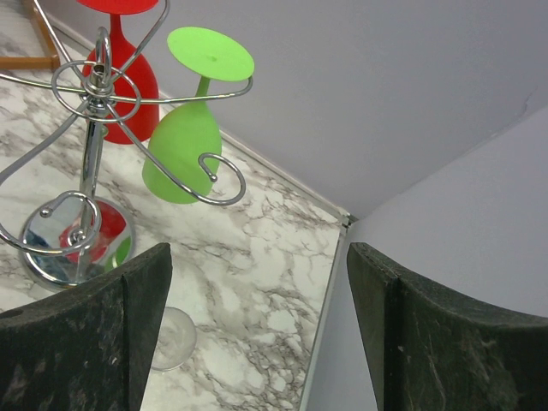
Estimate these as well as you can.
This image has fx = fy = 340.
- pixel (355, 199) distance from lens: 75.6 centimeters
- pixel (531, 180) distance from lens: 44.4 centimeters
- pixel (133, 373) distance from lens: 10.5 centimeters
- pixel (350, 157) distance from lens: 67.4 centimeters
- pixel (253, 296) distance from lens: 58.2 centimeters
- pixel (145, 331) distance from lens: 11.5 centimeters
